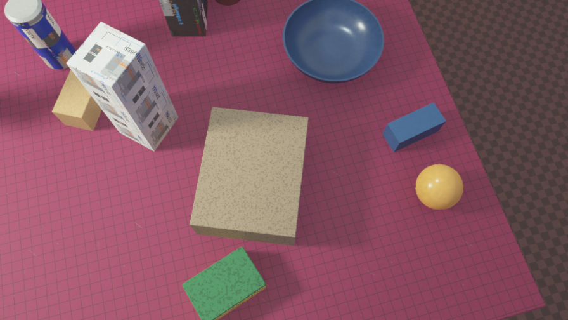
(1) How far back from the lens is the bowl at pixel (333,40)? Measure in mm.
Solution: 816 millimeters.
(2) i need the depth for the box at pixel (250,176)
Measure in mm.
Solution: 664 millimeters.
(3) How far does the can at pixel (40,32) lie from the point of view of this shot? Measure in mm.
Solution: 701 millimeters.
(4) Does point (524,143) sit beyond the 4000 millimeters mark from the camera? (yes/no)
Solution: No.
